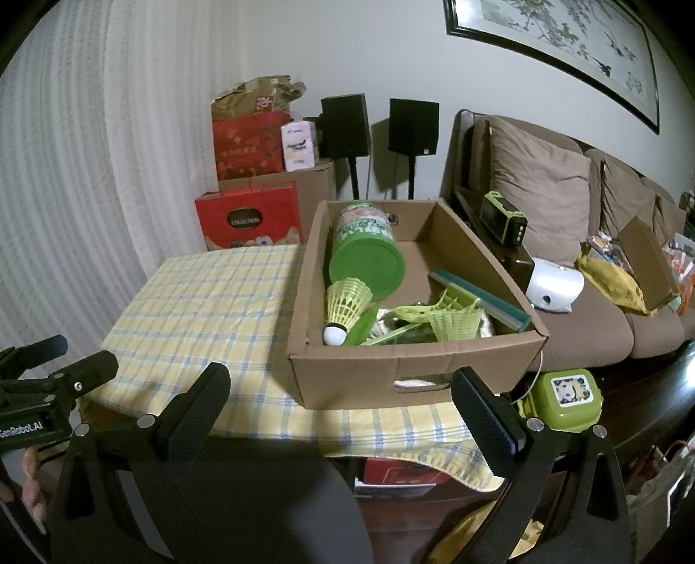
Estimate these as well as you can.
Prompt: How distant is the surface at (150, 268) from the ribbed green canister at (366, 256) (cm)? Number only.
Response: 49.8

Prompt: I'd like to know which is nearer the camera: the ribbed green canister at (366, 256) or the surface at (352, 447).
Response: surface at (352, 447)

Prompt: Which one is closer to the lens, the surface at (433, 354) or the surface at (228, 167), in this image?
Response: surface at (433, 354)

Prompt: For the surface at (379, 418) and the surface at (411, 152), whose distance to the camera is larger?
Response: surface at (411, 152)

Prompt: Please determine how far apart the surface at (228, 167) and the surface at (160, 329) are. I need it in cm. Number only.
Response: 61.2

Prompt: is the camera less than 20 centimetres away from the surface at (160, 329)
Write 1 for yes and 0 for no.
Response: 0

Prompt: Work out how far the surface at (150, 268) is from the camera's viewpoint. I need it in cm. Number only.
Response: 50.1

